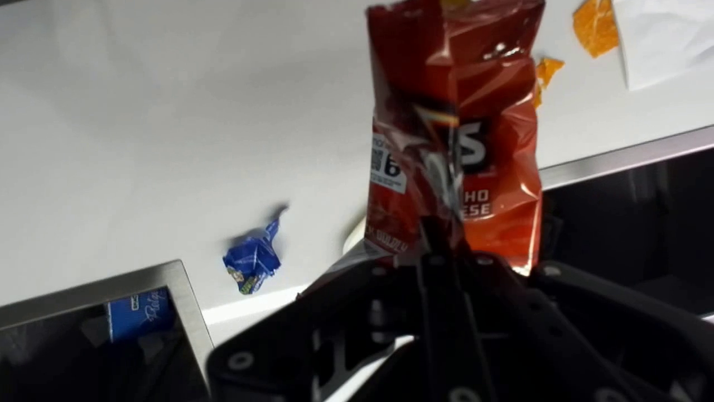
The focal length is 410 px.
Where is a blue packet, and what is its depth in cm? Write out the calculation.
Pixel: (251, 261)
Opposite edges: (247, 237), (271, 275)
Size in the image = √((271 - 247)² + (275 - 237)²) = 45 px
Real size ≈ 3.5 cm
Distance = focal length × real size / size in the image = 410 × 3.5 / 45 = 31.9 cm
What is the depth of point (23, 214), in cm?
30.4
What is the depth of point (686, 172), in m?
0.334
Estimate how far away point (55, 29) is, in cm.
28.1
